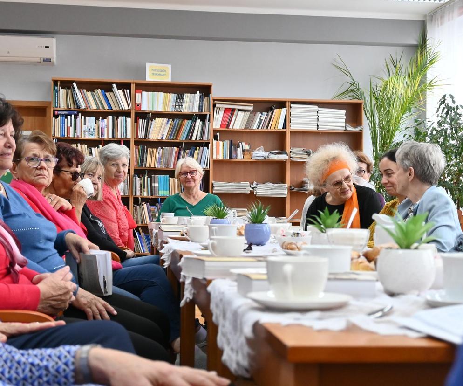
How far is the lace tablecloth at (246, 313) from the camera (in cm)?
84.2
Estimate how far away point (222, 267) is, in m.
1.235
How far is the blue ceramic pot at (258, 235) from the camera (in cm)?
197.9
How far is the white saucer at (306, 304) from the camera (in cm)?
81.0
